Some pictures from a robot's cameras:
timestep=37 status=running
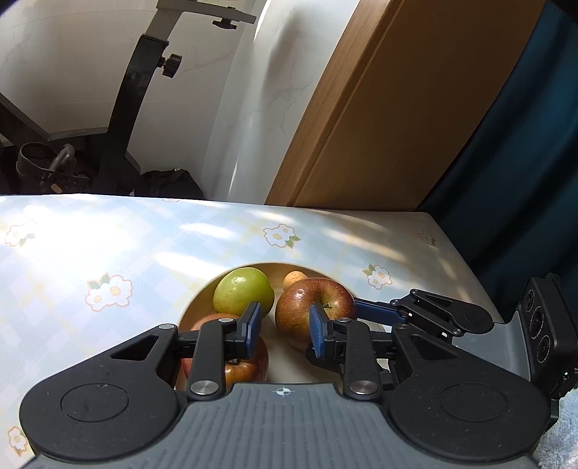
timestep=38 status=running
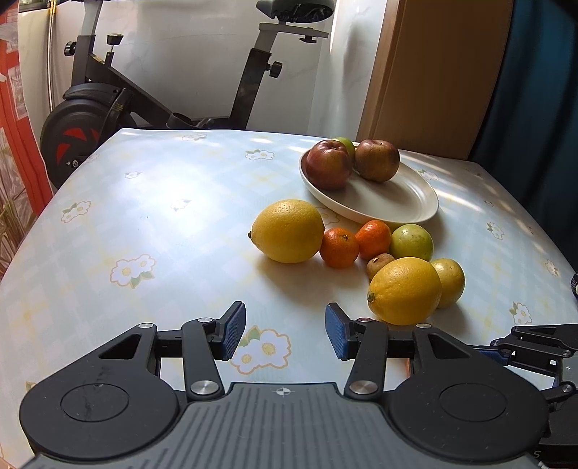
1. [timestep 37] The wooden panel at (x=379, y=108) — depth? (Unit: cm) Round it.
30 cm
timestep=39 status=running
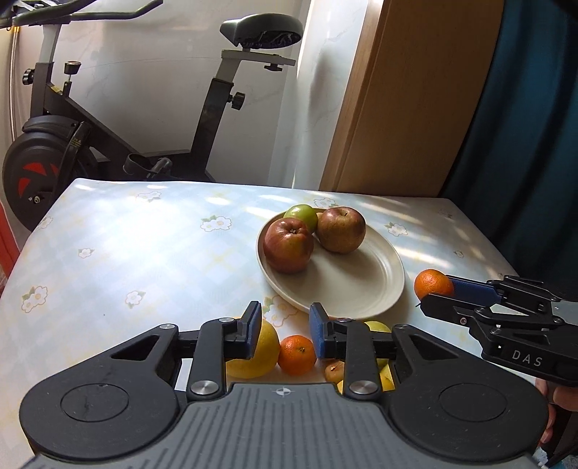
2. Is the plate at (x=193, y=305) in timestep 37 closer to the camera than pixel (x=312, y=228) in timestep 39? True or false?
True
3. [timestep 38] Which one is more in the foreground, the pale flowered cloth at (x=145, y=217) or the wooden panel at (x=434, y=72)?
The pale flowered cloth
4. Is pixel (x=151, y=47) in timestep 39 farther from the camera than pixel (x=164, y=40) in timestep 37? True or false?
True
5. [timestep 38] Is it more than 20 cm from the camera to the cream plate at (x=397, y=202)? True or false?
True
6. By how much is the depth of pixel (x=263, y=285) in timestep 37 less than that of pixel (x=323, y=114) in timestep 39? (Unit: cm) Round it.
40 cm
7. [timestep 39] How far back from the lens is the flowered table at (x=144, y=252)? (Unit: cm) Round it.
31 cm
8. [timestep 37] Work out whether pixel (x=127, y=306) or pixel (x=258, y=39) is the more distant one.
Pixel (x=258, y=39)
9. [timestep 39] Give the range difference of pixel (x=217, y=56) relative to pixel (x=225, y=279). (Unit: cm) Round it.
47 cm
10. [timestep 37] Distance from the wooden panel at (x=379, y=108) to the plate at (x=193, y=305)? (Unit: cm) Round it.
32 cm
